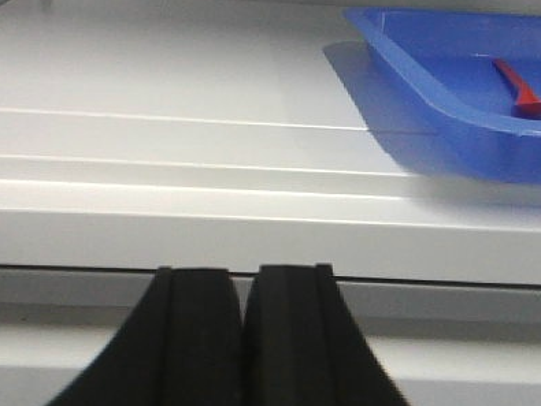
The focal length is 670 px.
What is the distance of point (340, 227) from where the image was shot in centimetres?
25.3

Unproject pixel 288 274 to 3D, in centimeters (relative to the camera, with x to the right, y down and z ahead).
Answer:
(0.3, 1.2, 11.2)

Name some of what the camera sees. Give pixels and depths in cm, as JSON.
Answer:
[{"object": "red spoon", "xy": [523, 90], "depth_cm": 38.9}, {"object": "tray", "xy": [464, 137], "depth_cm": 26.0}]

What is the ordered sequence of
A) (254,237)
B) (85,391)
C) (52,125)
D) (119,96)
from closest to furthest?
1. (85,391)
2. (254,237)
3. (52,125)
4. (119,96)

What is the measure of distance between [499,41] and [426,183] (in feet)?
0.786

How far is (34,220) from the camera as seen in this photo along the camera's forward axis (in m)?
0.239

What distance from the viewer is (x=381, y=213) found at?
26.0 cm

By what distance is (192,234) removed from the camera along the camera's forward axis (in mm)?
248

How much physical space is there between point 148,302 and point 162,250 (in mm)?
148

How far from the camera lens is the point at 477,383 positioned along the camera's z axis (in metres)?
0.273

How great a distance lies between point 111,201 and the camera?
9.79 inches

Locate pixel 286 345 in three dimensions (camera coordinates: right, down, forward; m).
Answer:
(0.002, 0.019, 0.092)

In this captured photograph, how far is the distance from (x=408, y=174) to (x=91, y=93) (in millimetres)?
169

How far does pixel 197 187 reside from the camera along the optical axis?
265 mm

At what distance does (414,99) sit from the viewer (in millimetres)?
301

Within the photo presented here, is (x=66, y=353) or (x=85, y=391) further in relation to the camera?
(x=66, y=353)

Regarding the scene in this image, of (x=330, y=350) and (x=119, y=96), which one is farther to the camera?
(x=119, y=96)

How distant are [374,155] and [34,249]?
146 mm
